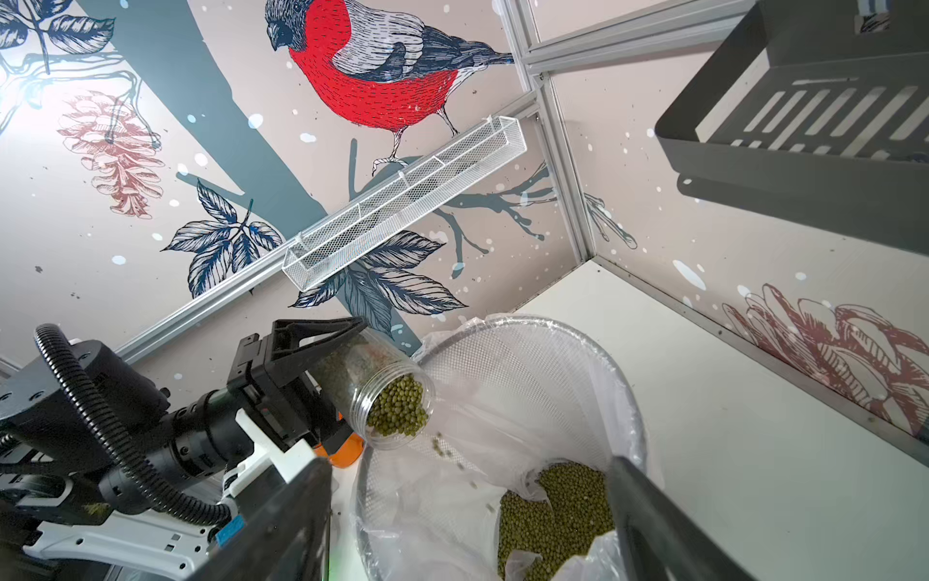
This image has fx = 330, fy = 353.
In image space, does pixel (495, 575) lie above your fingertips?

no

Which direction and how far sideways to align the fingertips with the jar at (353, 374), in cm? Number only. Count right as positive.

-8.8

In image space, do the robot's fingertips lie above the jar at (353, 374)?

no

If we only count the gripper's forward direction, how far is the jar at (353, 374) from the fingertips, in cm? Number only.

13.2

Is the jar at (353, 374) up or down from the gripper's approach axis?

down

